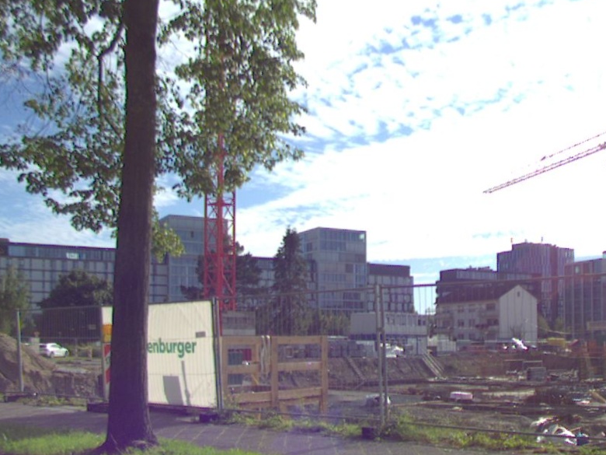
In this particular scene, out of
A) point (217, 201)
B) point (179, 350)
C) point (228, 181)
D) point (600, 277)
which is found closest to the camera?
point (600, 277)

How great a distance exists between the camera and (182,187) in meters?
10.7

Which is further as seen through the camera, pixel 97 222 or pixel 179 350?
pixel 179 350

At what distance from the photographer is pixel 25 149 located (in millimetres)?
11299

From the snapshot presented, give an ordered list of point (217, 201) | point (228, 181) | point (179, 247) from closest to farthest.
point (217, 201), point (228, 181), point (179, 247)

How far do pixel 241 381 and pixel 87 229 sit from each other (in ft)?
13.7

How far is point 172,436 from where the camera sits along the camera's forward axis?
35.4 feet

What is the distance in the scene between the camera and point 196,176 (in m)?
10.9

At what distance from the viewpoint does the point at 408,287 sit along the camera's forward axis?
32.6 ft

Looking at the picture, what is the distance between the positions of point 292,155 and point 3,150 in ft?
12.2

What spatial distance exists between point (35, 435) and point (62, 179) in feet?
11.3

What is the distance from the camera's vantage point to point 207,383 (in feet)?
41.8

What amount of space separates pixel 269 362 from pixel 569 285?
7307 millimetres

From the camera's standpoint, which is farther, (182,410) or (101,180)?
(182,410)

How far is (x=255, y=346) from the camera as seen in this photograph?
1443cm

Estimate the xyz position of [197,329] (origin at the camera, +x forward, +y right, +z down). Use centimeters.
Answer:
(1291, -174, 165)

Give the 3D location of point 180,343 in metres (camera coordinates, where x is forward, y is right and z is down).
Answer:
(13.14, -2.07, 1.91)

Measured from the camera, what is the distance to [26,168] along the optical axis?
1075 centimetres

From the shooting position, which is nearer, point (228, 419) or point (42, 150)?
point (42, 150)

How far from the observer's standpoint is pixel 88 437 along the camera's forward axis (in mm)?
10199

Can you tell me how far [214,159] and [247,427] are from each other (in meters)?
3.97

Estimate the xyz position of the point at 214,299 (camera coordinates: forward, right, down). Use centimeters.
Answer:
(1260, -143, 113)

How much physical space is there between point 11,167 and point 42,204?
2.98ft
